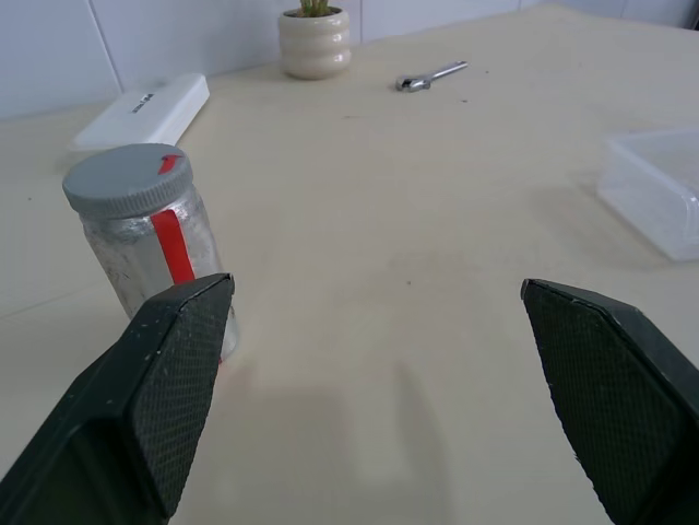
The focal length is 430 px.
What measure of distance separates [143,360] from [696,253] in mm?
332

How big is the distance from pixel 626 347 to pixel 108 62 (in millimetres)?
700

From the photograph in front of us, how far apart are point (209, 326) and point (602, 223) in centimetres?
31.0

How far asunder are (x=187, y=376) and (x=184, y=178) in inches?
4.45

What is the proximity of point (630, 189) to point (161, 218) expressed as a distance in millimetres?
307

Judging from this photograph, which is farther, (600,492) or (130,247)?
(130,247)

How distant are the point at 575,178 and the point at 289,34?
40.5 cm

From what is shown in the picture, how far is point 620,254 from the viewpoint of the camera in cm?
28.2

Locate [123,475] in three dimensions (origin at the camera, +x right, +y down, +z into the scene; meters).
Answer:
(-0.032, 0.030, 0.060)

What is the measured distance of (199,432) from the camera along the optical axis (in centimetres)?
8.0

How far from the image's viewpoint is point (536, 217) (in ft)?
1.046

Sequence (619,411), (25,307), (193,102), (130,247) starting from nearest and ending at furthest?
(619,411) → (130,247) → (25,307) → (193,102)

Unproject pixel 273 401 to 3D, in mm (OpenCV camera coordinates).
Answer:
(-36, 67, 207)

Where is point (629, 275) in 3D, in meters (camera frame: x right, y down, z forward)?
(0.175, 0.008, 0.266)

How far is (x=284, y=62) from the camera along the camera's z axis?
595mm

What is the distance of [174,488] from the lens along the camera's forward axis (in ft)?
0.224

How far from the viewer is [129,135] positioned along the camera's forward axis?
410 mm

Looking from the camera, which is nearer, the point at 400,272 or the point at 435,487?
the point at 435,487

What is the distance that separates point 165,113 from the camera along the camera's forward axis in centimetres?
44.6

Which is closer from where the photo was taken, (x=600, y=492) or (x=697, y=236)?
(x=600, y=492)

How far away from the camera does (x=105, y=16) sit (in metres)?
0.559

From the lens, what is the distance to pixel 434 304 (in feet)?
0.827

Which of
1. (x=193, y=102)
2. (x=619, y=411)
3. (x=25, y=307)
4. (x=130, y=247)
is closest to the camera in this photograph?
(x=619, y=411)
